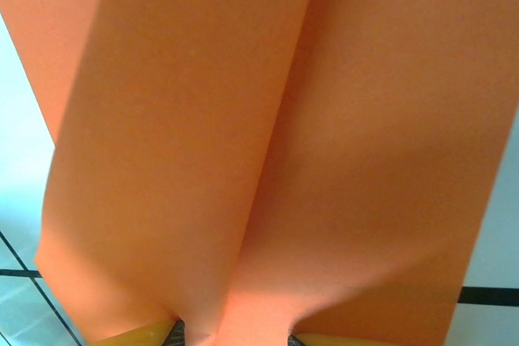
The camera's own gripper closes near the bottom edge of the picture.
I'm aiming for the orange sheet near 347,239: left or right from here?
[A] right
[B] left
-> A
